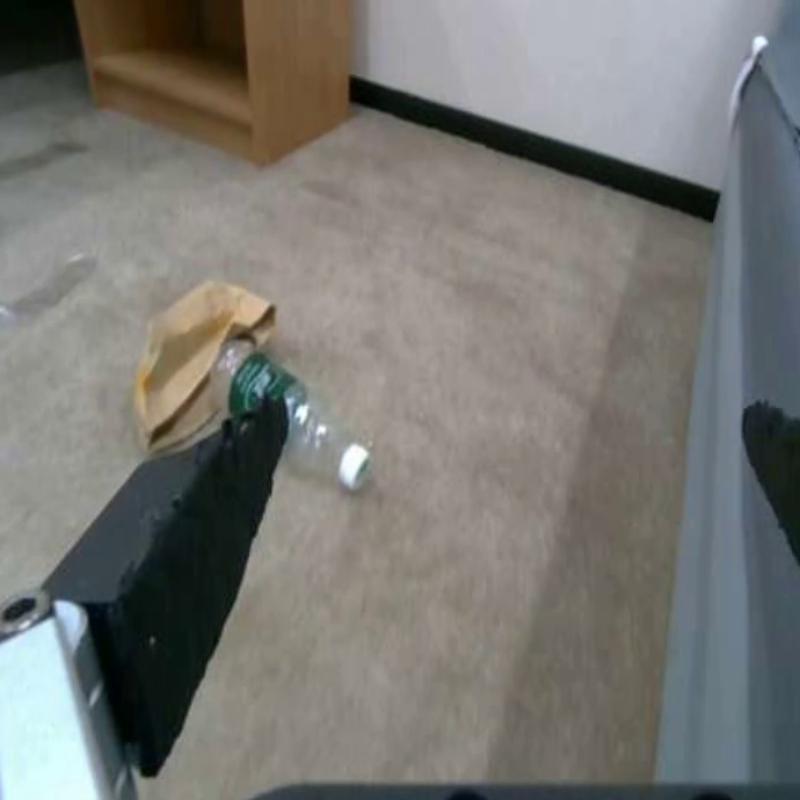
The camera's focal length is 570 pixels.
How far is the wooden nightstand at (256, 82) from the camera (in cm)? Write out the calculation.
Physical size ≈ 50.6 cm
Endpoints: (89, 82), (349, 82)
Apparent size = 349 - 89 = 260 px
Depth = focal length * physical size / apparent size = 570 * 50.6 / 260 = 110.9 cm
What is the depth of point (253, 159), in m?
1.046
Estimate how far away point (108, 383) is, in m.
0.620
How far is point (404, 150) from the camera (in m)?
1.200
